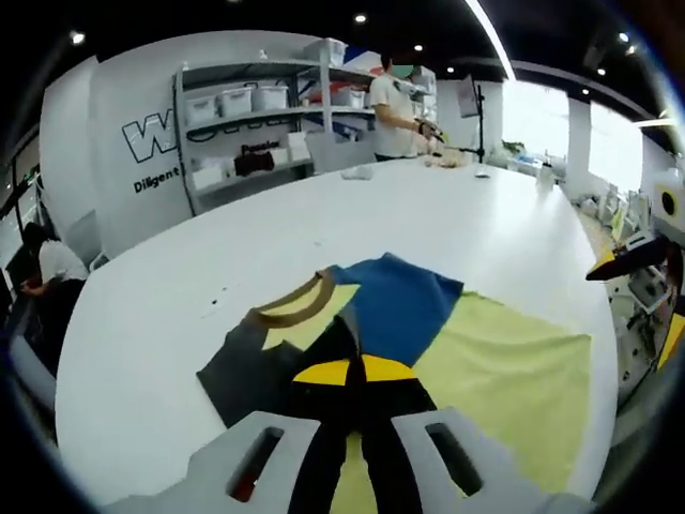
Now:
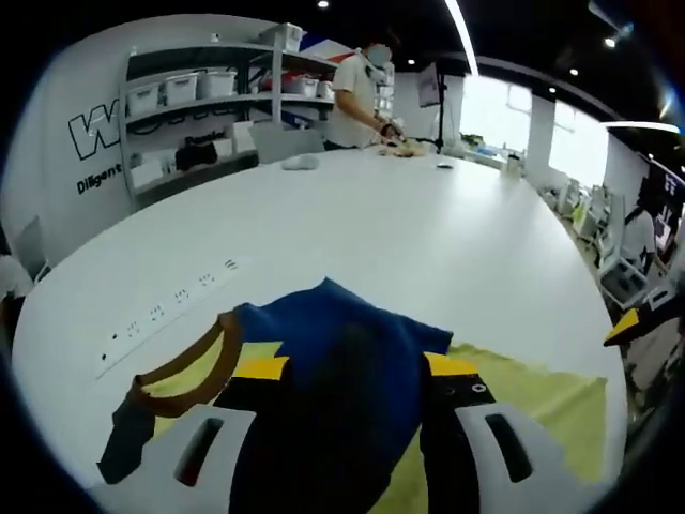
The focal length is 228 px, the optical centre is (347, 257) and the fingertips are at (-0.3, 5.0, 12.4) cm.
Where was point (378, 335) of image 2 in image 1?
[418, 281]
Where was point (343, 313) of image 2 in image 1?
[398, 271]
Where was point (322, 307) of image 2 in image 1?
[386, 269]
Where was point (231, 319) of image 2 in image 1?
[326, 273]
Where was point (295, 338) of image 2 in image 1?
[368, 285]
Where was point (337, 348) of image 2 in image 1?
[394, 288]
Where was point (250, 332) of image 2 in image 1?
[340, 280]
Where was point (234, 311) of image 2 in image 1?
[327, 269]
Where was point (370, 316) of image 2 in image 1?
[414, 272]
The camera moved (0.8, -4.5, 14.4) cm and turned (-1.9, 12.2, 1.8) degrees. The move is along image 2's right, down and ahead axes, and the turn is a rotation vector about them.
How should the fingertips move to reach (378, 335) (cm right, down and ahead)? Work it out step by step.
Match in image 1: (418, 281)
Lens distortion: small
Without the rotation = (418, 281) rotated by (1.9, -12.2, -1.8) degrees = (368, 271)
Shift in y = 271 - 335 = -64 px
Pixels from centre = 271 - 257 = 14 px
Depth = (focal length × move down - pixels from centre × move ahead) / shift = (228 × (-4.5) - 14 × 14.4) / (-64) = (-1026 - 201.6) / (-64) = -1227.6 / (-64) = 19.2 cm
Right of the camera ≈ 2.7 cm
Down from the camera ≈ 6.9 cm
From the fingertips = (right, down, depth) - fingertips = (2.7, 6.9, 19.2) - (-0.3, 5.0, 12.4) = (3.0, 1.9, 6.8) cm
Between the fingers? no
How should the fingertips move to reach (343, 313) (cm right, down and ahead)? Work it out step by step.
Match in image 1: (398, 271)
Lens distortion: small
Without the rotation = (398, 271) rotated by (1.9, -12.2, -1.8) degrees = (349, 262)
Shift in y = 262 - 313 = -51 px
Pixels from centre = 262 - 257 = 5 px
Depth = (focal length × move down - pixels from centre × move ahead) / shift = (228 × (-4.5) - 5 × 14.4) / (-51) = (-1026 - 72) / (-51) = -1098 / (-51) = 21.5 cm
Right of the camera = (x - centre x) × depth / focal length = (343 - 347) × 21.5 / 228 = -0.4 cm
Down from the camera = (y - centre y) × depth / focal length = (313 - 257) × 21.5 / 228 = 5.3 cm
From the fingertips = (right, down, depth) - fingertips = (-0.4, 5.3, 21.5) - (-0.3, 5.0, 12.4) = (-0.1, 0.3, 9.1) cm
Between the fingers? no
